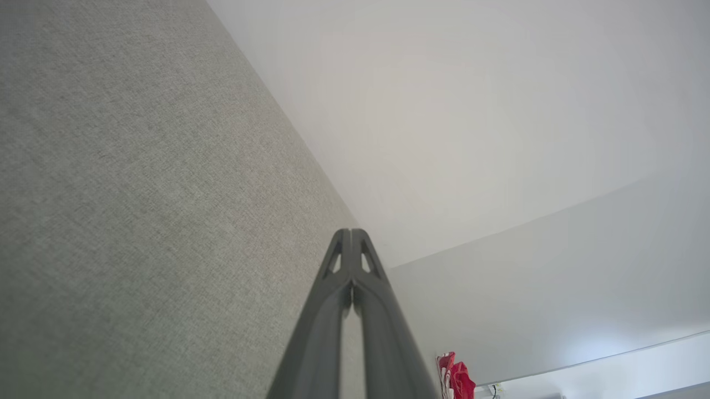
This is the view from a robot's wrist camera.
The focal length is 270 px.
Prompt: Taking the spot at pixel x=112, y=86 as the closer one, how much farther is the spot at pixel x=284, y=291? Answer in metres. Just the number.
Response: 0.055

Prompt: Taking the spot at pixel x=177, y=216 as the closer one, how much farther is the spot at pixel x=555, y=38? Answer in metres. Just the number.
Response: 0.269

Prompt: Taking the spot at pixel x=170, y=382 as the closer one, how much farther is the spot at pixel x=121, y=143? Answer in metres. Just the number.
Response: 0.025

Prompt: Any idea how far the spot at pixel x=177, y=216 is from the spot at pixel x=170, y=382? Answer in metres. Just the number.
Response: 0.095

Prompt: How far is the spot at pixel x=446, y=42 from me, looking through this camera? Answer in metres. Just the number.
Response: 0.465

